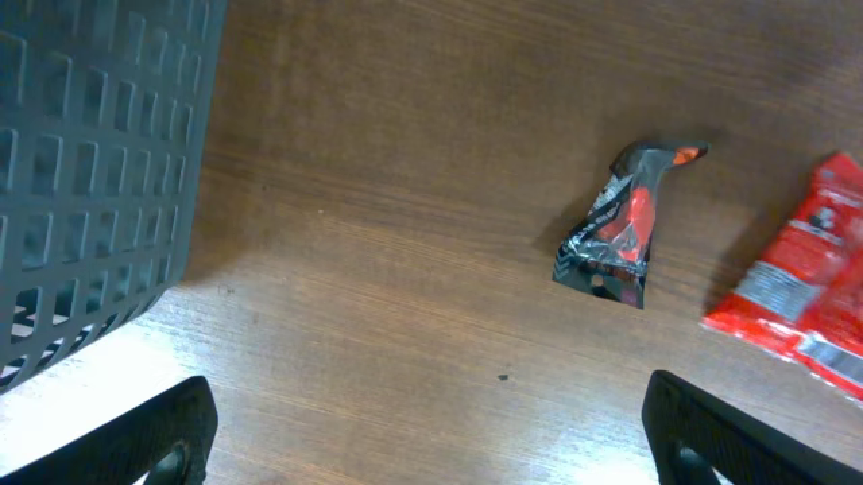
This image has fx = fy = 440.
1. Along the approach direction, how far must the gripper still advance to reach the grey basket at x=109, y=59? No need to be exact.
Something like 17 centimeters.
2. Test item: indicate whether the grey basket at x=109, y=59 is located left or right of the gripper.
Going by the photo, left.
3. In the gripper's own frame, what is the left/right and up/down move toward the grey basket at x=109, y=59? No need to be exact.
Move the gripper 17 centimeters left and 6 centimeters up.
